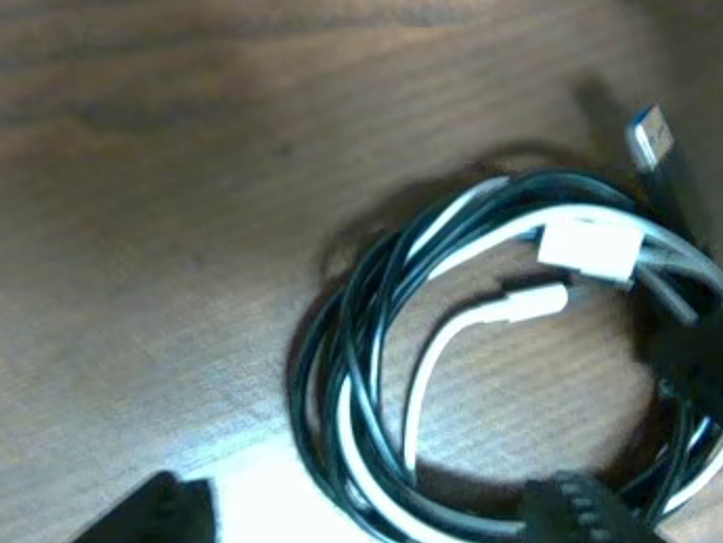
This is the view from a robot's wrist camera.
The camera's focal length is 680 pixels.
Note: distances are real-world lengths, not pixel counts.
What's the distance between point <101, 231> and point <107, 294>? Looks like 1.7 cm.
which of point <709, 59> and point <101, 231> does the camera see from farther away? Point <709, 59> is deeper.
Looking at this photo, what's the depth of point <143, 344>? Depth: 18.3 cm.
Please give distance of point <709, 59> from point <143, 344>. Roughly 19.3 cm in a straight line.
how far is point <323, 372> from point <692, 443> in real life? roughly 11.4 cm
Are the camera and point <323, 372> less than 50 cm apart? Yes
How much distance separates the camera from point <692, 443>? I'd estimate 20.4 cm.
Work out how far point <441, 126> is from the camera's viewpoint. 19.8 cm or so.
